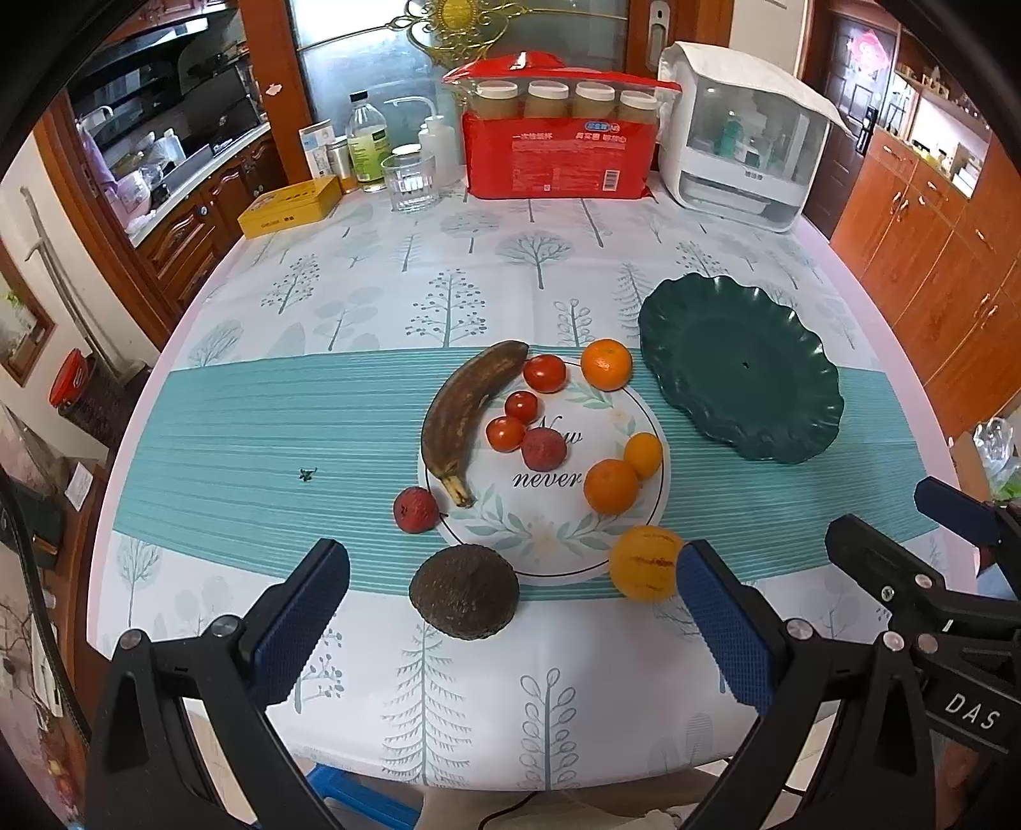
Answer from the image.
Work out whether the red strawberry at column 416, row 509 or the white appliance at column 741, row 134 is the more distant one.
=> white appliance
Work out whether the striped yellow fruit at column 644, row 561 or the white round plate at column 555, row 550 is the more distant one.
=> white round plate
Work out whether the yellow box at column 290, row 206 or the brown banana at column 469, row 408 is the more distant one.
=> yellow box
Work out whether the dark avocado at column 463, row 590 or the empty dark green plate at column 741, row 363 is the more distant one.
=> empty dark green plate
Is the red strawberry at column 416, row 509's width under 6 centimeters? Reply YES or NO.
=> YES
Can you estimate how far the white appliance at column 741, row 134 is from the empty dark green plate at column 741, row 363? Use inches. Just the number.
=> 16.0
